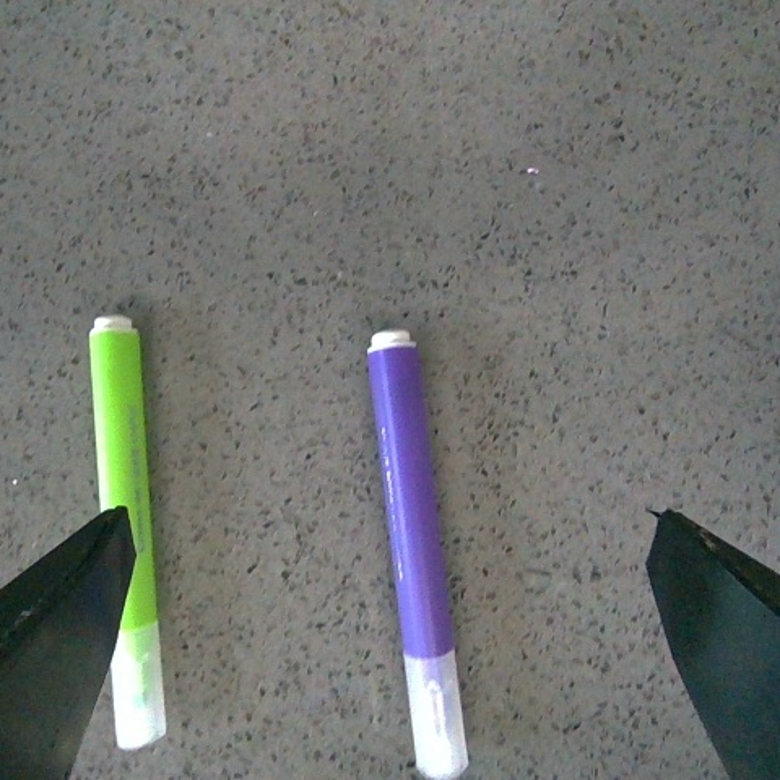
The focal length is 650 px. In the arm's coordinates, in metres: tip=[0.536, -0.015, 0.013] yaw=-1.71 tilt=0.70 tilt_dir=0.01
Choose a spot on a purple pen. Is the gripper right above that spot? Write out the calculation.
Purple pen: at (436, 719)
Where the gripper would land: (388, 525)
Gap right in the image ≈ 0.014 m
Gap up in the image ≈ -0.054 m
Image right, in the arm's axes = (cos(yaw), sin(yaw)) = (cos(-1.71), sin(-1.71)) = (-0.139, -0.990)
Image up, in the arm's axes = (-sin(yaw), cos(yaw)) = (0.990, -0.139)
Move = gap right × image right + gap up × image up = 0.014 × (-0.139, -0.990) + (-0.054) × (0.990, -0.139) = (-0.055, -0.006) m
Goal = tip + move = (0.536, -0.015) + (-0.055, -0.006) = (0.481, -0.021) m
Distance to move = √((-0.055)² + (-0.006)²) = 0.055 m
Lined up (within 0.02 m)? 0.055 ≥ 0.02, so no
